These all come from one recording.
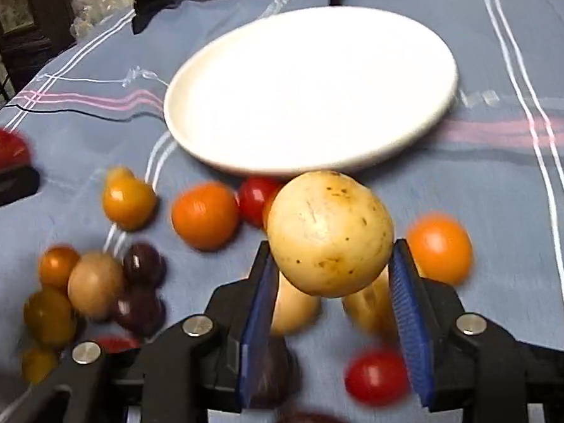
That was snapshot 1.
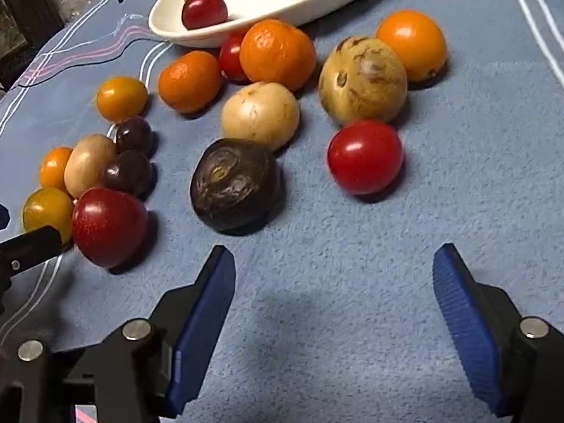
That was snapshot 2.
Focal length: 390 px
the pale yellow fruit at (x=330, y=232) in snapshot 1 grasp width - 37 mm
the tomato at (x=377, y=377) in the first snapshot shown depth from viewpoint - 148 mm
